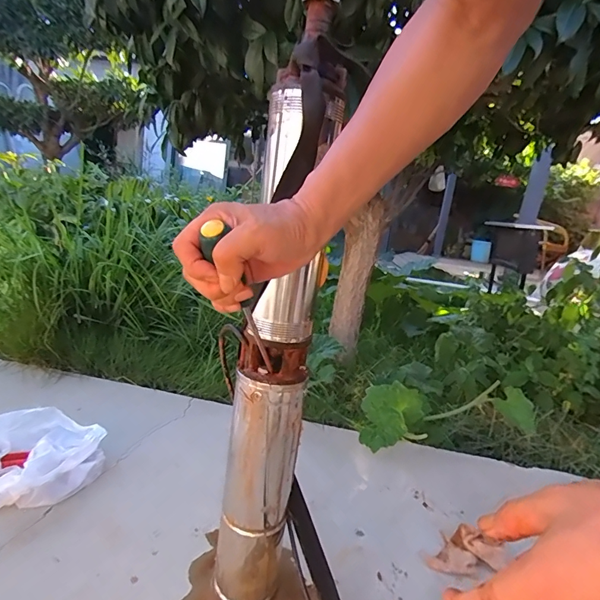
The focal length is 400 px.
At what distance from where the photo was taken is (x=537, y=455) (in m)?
1.056

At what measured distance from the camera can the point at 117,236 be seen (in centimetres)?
123.8

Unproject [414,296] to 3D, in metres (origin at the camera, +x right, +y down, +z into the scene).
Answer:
(0.614, -0.020, 2.213)

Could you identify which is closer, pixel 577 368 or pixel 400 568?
pixel 400 568

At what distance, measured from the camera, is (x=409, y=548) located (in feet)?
2.293

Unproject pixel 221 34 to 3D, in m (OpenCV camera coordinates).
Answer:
(-0.159, -0.532, 0.783)

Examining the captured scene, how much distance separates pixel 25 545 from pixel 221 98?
113.6 centimetres

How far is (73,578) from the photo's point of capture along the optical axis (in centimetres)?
55.0

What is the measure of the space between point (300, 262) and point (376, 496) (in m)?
0.642

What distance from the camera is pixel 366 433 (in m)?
0.939

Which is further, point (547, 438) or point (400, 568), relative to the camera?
point (547, 438)

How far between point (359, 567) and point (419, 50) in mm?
698

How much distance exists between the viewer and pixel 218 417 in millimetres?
947

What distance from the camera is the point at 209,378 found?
1090 mm

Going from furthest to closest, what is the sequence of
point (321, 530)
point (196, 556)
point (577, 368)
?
point (577, 368), point (321, 530), point (196, 556)

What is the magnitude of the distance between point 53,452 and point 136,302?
599mm

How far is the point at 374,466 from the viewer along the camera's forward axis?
2.915 ft

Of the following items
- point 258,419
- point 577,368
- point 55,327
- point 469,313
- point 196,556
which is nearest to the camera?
point 258,419

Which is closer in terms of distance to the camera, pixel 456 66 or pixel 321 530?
pixel 456 66

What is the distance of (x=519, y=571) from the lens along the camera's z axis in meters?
0.224

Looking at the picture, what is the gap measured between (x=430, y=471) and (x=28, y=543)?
74.9 centimetres

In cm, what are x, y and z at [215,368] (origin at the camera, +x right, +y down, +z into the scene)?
(-23.6, 18.8, 111.6)

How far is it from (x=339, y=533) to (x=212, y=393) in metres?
0.486
